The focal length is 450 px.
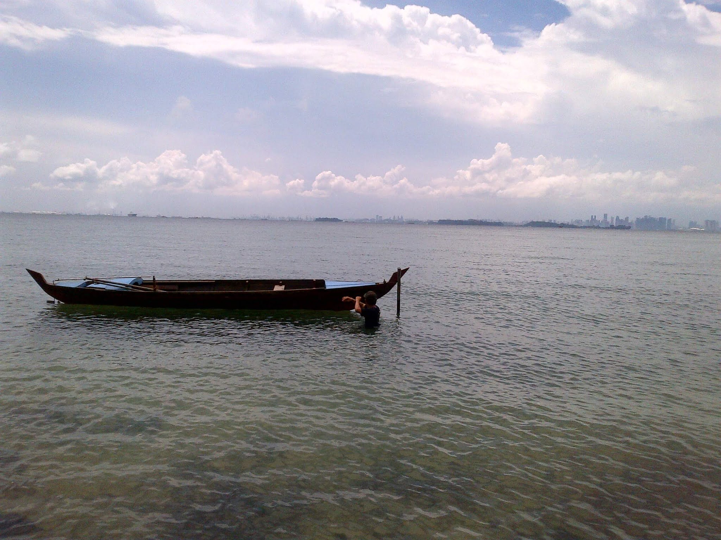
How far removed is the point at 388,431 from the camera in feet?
41.7

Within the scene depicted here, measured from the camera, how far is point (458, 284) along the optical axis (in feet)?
148

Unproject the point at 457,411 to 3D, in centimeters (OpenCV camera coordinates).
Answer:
(308, 451, 1422)

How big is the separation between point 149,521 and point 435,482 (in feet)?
20.2

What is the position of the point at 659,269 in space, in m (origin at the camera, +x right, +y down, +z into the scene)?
(45.16, -0.13, 67.50)

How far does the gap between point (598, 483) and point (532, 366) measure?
28.7 ft

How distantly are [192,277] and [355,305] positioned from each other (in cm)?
2694

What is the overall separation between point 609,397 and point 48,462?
17.2 metres

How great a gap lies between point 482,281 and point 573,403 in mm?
34314

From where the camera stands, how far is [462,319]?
94.1 feet

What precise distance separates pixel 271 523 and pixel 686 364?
65.0 feet

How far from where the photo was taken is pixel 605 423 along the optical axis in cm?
1375

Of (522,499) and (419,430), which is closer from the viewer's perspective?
(522,499)

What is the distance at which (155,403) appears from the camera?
46.4ft

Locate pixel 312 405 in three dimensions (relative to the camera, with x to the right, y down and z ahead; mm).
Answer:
(-1557, 4376, 14359)

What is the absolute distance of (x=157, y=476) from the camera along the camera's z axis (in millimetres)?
10305

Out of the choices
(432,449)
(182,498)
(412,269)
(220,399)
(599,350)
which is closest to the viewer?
(182,498)

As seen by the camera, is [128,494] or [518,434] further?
[518,434]

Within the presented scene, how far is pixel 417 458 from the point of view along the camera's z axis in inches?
448

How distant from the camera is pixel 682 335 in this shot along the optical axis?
2555 cm

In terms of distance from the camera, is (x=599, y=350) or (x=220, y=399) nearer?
(x=220, y=399)

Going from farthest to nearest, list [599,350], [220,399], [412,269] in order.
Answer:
1. [412,269]
2. [599,350]
3. [220,399]

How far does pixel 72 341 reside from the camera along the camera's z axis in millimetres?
20906
